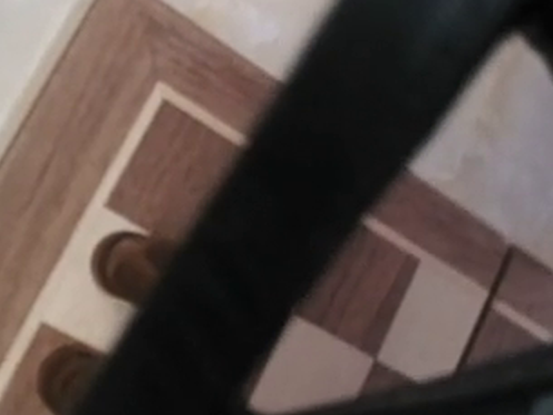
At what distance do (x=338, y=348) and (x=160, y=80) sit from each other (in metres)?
0.09

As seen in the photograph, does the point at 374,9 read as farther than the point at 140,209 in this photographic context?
No

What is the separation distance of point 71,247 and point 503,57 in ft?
0.55

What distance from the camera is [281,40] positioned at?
0.878 ft

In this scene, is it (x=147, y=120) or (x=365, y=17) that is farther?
(x=147, y=120)

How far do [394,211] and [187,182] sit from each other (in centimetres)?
6.2

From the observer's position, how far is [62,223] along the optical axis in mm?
216

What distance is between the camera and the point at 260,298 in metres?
0.06

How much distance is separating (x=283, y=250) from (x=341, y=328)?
19.4 centimetres

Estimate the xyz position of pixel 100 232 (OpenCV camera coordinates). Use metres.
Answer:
(-0.042, 0.006, 0.220)

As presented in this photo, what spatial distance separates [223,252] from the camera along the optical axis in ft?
0.20

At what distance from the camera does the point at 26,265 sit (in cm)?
21.2

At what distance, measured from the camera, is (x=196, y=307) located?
6.4 centimetres

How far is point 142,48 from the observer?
223 mm

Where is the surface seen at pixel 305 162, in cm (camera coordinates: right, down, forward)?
(0.2, -0.3, 5.9)

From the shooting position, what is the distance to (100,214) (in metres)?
0.22

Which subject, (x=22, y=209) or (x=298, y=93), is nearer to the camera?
(x=298, y=93)

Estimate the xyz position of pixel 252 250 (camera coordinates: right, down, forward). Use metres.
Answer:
(-0.002, 0.003, 0.062)

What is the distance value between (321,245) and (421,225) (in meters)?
0.21

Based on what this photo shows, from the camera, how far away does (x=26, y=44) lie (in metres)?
0.23
